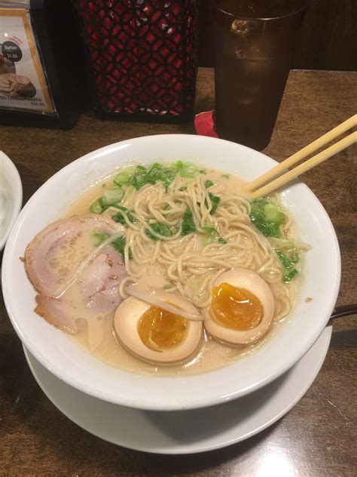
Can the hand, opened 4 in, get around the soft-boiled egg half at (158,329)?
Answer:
Yes
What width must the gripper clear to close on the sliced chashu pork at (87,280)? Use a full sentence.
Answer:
A grasp on the sliced chashu pork at (87,280) requires a jaw opening of about 3.0 in.
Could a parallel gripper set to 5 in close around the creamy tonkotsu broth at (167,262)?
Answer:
No
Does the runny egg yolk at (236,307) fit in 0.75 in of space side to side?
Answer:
No
